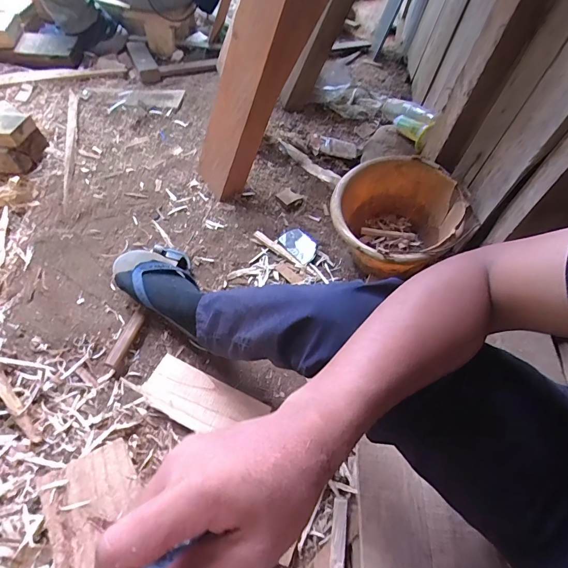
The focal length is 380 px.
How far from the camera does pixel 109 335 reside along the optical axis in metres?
0.73

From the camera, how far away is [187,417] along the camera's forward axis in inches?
25.00

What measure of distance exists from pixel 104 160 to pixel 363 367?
100.2 centimetres

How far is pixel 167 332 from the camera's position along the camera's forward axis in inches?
28.70

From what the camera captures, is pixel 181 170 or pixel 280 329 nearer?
pixel 280 329

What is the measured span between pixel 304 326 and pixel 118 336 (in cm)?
49.5

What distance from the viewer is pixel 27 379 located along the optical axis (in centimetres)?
64.5

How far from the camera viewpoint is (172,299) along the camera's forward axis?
2.264 ft

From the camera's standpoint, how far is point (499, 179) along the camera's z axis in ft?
2.16

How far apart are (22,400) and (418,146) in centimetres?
101.2

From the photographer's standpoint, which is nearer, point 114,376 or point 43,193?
point 114,376

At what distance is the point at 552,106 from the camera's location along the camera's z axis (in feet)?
1.80

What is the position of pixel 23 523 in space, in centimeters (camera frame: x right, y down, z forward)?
(-36.9, 33.8, 53.5)

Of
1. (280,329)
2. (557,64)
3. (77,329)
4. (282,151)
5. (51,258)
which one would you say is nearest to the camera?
(280,329)

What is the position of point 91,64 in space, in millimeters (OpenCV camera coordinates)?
(-638, -727, 1253)

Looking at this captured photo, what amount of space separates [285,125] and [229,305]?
0.76 m

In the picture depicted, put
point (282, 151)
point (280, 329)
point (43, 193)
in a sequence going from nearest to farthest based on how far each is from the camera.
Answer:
point (280, 329)
point (43, 193)
point (282, 151)

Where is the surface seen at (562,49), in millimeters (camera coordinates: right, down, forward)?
(411, -346, 559)

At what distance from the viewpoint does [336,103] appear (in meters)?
1.24

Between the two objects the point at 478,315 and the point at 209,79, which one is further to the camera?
the point at 209,79

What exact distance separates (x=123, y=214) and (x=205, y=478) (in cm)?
84.2

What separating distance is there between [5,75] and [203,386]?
1.25 metres

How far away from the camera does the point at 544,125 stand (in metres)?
0.56
